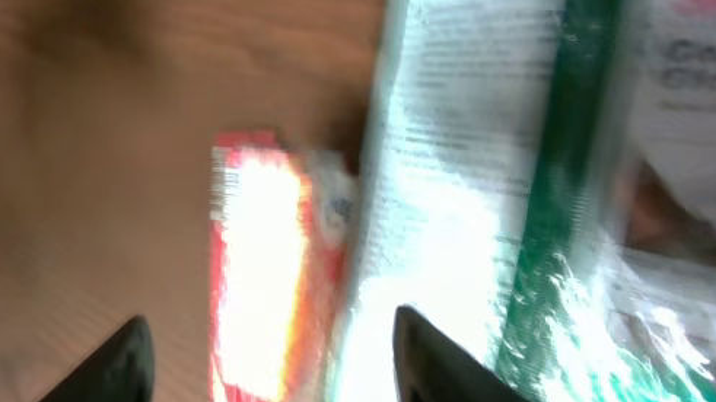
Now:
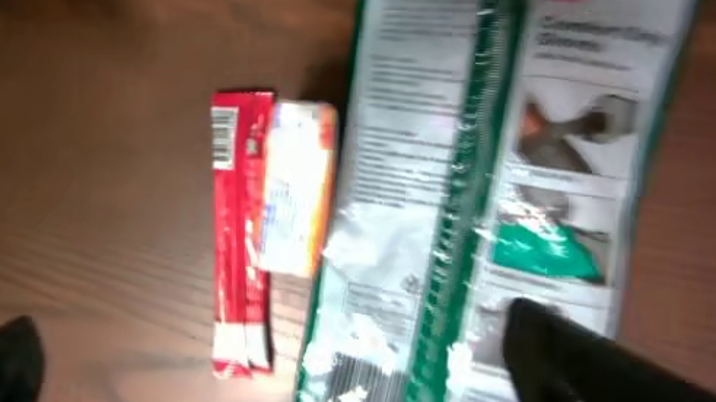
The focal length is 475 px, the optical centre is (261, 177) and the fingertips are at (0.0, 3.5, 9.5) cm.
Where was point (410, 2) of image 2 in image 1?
[458, 35]
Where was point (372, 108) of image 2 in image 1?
[404, 179]
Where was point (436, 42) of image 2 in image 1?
[494, 88]
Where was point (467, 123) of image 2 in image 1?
[538, 207]
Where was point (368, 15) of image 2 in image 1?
[399, 52]
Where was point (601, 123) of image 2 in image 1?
out of view
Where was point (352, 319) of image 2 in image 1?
out of view
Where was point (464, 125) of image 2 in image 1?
[534, 211]
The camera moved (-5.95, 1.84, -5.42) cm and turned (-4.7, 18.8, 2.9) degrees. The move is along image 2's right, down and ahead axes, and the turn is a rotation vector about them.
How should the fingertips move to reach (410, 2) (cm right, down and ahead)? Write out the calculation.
In image 1: (458, 35)
Lens distortion: small
With the camera's turn undone = (458, 35) rotated by (4.7, -18.8, -2.9) degrees = (287, -2)
Disparity in x = 287 - 410 = -123 px
Pixels from centre = 287 - 261 = 26 px
Depth = (focal length * move right - pixels from centre * move ahead) / disparity = (475 * (-5.95) - 26 * (-5.42)) / (-123) = (-2826.25 - (-140.92)) / (-123) = -2685.33 / (-123) = 21.8 cm
Right of the camera = (x - centre x) * depth / focal length = (410 - 261) * 21.8 / 475 = 6.8 cm
Down from the camera = (y - centre y) * depth / focal length = (2 - 177) * 21.8 / 475 = -8.0 cm
Offset = (right, down, depth) - fingertips = (6.8, -8.0, 21.8) - (0.0, 3.5, 9.5) = (6.8, -11.5, 12.3) cm
Would the fingertips close on that exact spot? no
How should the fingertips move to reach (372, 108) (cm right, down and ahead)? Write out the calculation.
In image 1: (404, 179)
Lens distortion: small
With the camera's turn undone = (404, 179) rotated by (4.7, -18.8, -2.9) degrees = (243, 137)
Disparity in x = 243 - 372 = -129 px
Pixels from centre = 243 - 261 = -18 px
Depth = (focal length * move right - pixels from centre * move ahead) / disparity = (475 * (-5.95) - (-18) * (-5.42)) / (-129) = (-2826.25 - 97.56) / (-129) = -2923.81 / (-129) = 22.7 cm
Right of the camera = (x - centre x) * depth / focal length = (372 - 261) * 22.7 / 475 = 5.3 cm
Down from the camera = (y - centre y) * depth / focal length = (108 - 177) * 22.7 / 475 = -3.3 cm
Offset = (right, down, depth) - fingertips = (5.3, -3.3, 22.7) - (0.0, 3.5, 9.5) = (5.3, -6.8, 13.2) cm
Would the fingertips close on that exact spot? no
